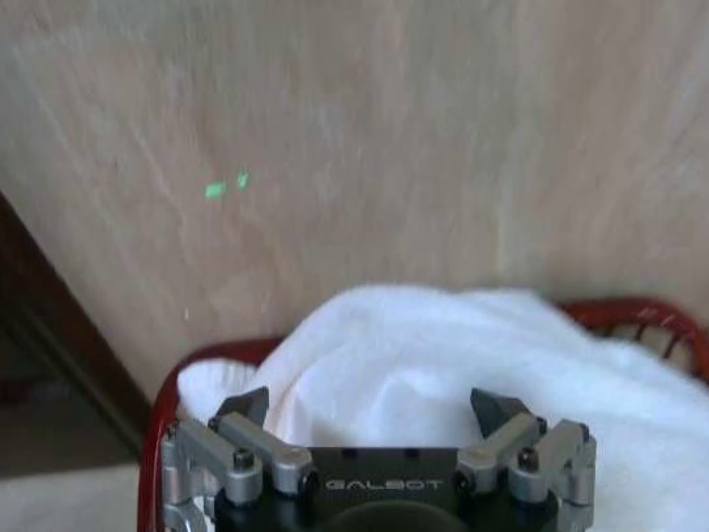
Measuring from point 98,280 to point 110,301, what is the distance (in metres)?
0.018

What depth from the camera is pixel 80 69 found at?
213mm

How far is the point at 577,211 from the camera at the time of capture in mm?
261

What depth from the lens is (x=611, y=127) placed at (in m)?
0.230

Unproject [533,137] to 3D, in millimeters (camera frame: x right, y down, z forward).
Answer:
(99, -53, 234)

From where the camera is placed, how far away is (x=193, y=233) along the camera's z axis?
27.3 cm

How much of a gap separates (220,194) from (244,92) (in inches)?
2.20

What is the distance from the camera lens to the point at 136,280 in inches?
11.68

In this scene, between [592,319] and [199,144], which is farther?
[592,319]

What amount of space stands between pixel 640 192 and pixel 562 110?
0.073 meters

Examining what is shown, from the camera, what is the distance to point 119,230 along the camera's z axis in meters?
0.272

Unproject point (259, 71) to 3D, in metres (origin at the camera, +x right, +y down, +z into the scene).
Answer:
(-0.048, -0.074, 0.213)

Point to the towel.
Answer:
[449, 339]

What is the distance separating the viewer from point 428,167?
0.804ft

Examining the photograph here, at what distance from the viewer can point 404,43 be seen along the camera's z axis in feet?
0.677

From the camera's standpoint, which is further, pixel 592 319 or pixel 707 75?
pixel 592 319

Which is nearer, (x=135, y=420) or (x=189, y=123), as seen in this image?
(x=189, y=123)

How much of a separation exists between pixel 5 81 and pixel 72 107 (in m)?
0.032
